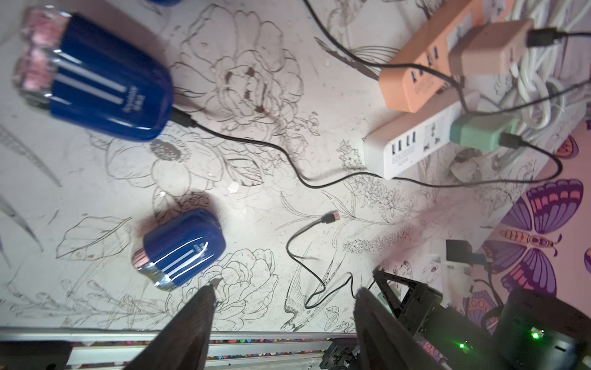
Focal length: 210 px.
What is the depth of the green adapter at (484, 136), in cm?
24.6
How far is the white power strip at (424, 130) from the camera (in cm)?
25.5
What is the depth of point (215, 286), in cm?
24.6
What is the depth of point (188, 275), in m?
0.185
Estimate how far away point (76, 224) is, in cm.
16.5
